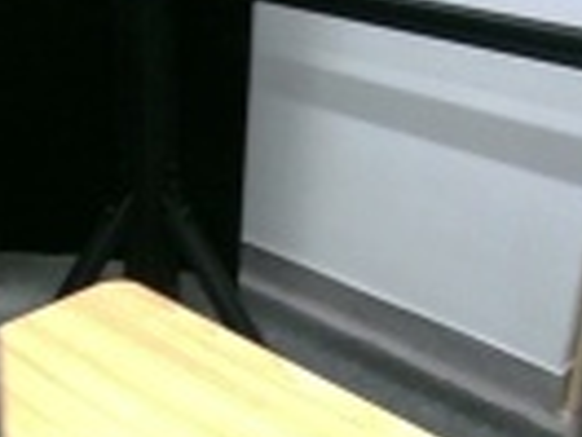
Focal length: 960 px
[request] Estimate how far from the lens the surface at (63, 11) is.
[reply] 69.6 in.
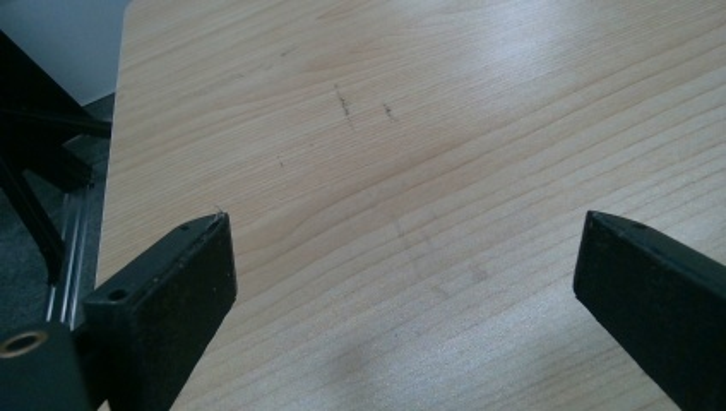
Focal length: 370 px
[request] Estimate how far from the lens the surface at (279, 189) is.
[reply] 7.5 in.
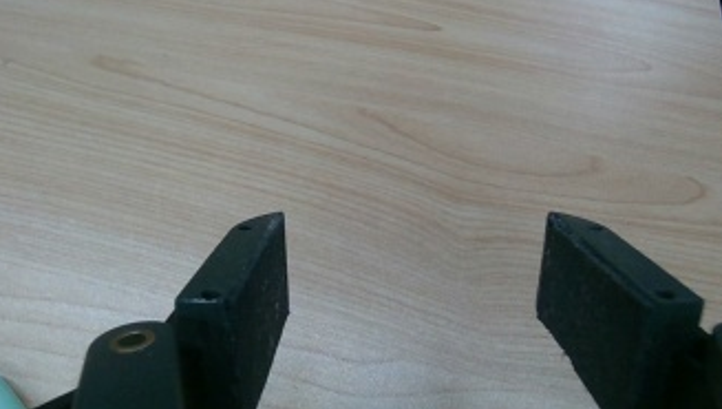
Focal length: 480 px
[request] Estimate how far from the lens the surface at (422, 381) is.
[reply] 5.9 in.
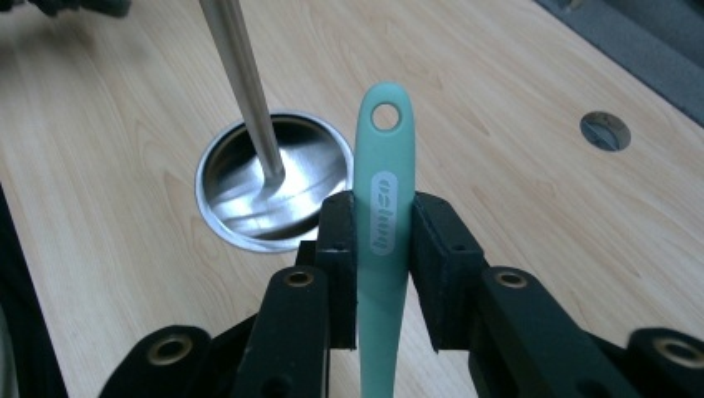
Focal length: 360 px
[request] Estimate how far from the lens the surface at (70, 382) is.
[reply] 10.1 in.
